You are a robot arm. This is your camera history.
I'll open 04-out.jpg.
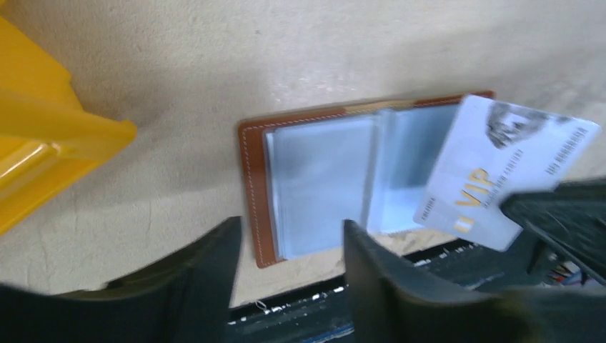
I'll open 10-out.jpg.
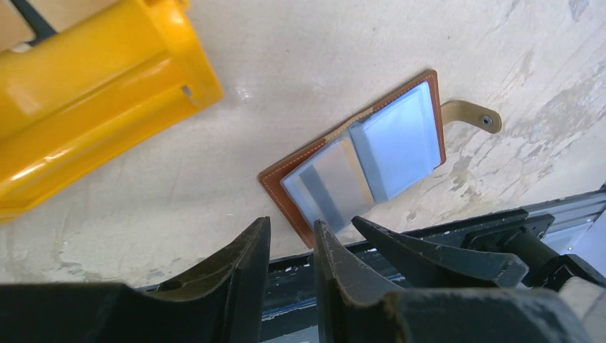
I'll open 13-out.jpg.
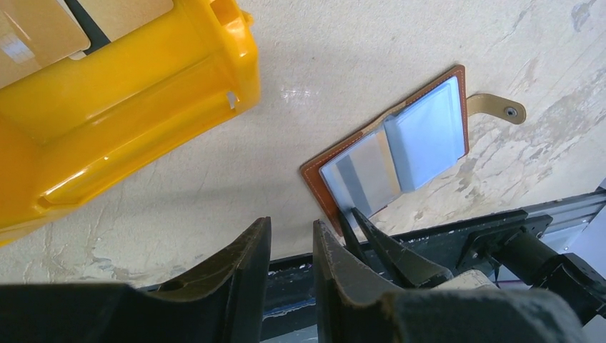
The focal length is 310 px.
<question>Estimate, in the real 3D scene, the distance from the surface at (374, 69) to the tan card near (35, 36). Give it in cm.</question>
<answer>18.9</answer>
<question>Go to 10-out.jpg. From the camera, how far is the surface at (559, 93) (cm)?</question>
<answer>32.8</answer>
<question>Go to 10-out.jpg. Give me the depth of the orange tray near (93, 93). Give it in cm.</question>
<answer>15.3</answer>
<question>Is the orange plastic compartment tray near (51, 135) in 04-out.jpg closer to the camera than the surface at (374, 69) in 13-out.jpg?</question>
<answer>Yes.</answer>
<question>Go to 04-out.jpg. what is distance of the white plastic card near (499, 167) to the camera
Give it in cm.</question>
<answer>15.3</answer>
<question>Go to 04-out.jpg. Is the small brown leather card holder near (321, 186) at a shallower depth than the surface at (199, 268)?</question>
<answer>No.</answer>
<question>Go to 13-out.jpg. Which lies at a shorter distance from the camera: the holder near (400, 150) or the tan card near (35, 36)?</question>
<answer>tan card</answer>
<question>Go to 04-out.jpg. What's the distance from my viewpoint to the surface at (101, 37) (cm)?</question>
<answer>11.5</answer>
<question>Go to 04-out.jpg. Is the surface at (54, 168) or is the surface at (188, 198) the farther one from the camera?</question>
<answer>surface at (188, 198)</answer>
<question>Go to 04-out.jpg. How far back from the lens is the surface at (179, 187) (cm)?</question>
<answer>15.9</answer>
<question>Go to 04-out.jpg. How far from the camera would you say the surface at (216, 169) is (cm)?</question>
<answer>16.1</answer>
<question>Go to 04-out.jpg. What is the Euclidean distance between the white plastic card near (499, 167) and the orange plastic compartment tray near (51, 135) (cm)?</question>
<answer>17.9</answer>
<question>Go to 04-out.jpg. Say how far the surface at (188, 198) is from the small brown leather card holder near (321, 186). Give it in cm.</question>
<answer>7.4</answer>
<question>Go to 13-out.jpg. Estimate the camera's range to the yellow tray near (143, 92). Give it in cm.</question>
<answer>16.3</answer>
